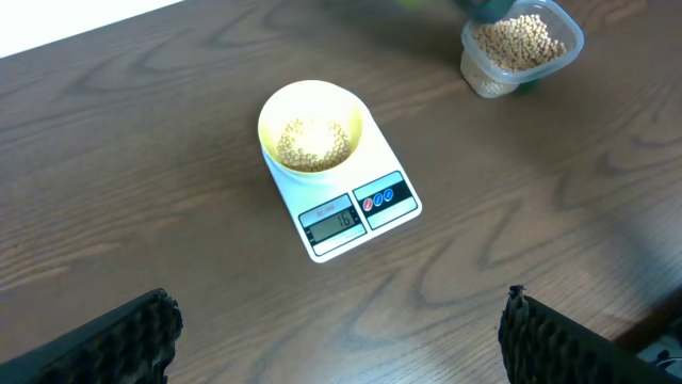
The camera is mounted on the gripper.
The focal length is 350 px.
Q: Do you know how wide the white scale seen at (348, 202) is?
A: 15.1 cm.
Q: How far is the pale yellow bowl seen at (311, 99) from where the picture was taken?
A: 42.3 cm.
